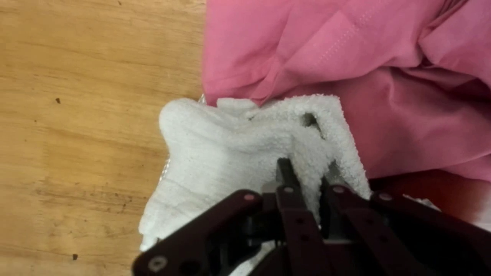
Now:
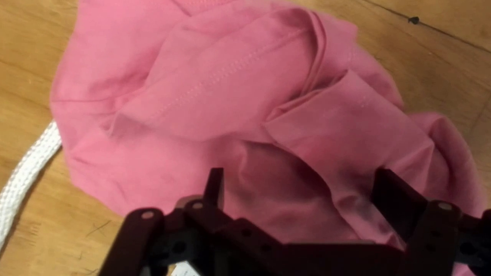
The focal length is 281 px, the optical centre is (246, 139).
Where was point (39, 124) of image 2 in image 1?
hidden
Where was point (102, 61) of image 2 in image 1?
[239, 40]
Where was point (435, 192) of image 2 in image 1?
out of view
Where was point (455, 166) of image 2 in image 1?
out of view
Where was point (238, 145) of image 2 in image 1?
[382, 78]
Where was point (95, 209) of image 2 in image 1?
hidden
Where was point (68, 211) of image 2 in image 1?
hidden
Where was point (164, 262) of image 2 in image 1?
on the gripper
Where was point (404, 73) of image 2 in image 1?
out of view
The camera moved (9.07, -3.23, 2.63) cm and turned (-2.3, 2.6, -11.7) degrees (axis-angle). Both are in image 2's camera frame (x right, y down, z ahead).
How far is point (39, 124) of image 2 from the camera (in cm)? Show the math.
Same point in image 1: hidden, so can't triangulate
Estimated depth ≈ 20.2 cm
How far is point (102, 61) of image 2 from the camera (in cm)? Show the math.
Same point in image 1: (239, 40)
Lens distortion: small
With the camera's turn undone = (239, 40) rotated by (2.3, -2.6, 11.7) degrees = (248, 26)
Parallax in x = 248 − 102 = 146 px
Pixels from centre = 248 − 246 = 2 px
Depth = (focal length × move right − pixels from centre × move ahead) / parallax = (281 × 9.07 − 2 × 2.63) / 146 = (2548.67 − 5.26) / 146 = 2543.41 / 146 = 17.4 cm
